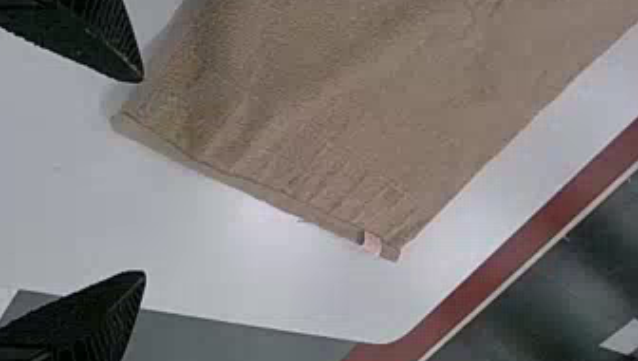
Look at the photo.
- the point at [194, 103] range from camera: 270 mm.
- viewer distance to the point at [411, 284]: 533 mm.
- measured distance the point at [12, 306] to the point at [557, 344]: 5096 mm.
